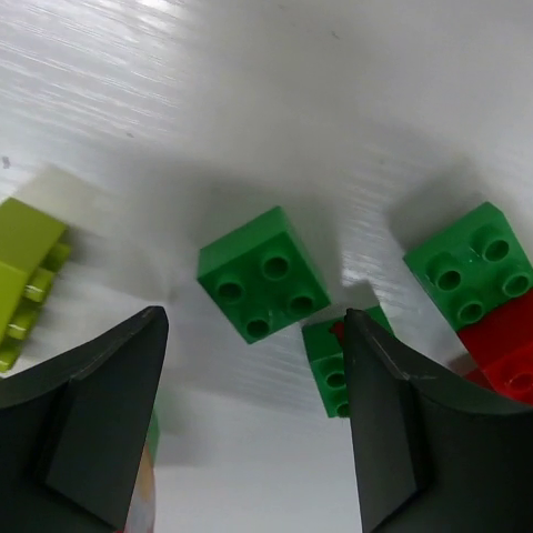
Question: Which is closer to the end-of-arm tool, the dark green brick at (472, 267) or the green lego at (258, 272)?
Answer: Go with the green lego.

